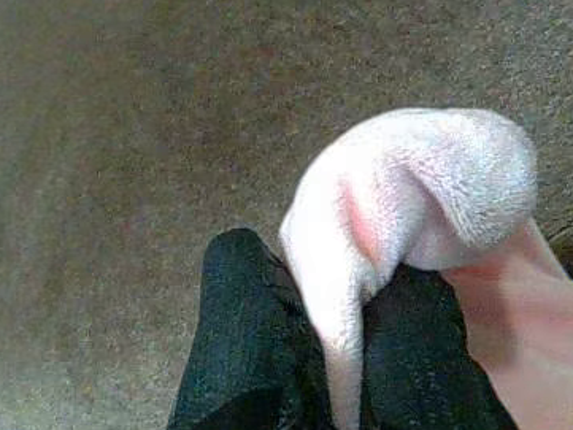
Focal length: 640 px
The nearer to the camera, of the spot at pixel column 19, row 281 and the spot at pixel column 443, row 254, is the spot at pixel column 443, row 254.
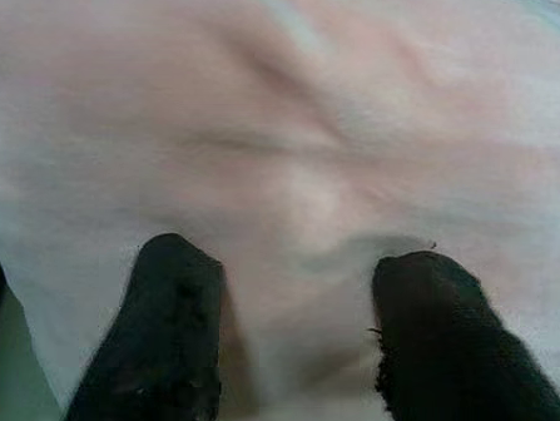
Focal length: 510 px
The nearer to the camera, of the spot at pixel column 259, row 374 and the spot at pixel column 370, row 109, is the spot at pixel column 370, row 109.
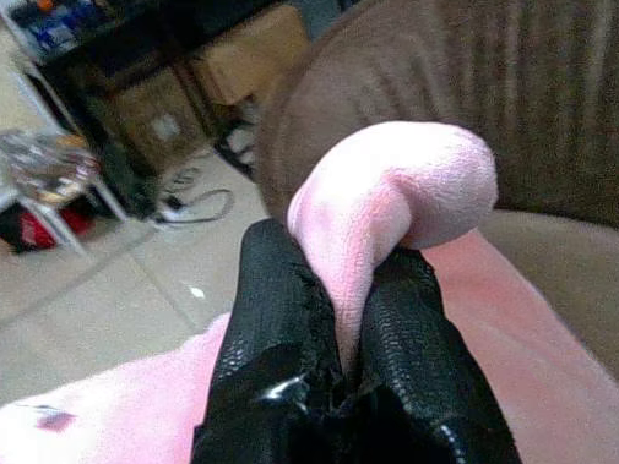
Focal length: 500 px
The nearer to the camera, of the spot at pixel column 266, row 142 and the spot at pixel column 362, row 260, is the spot at pixel column 362, row 260.
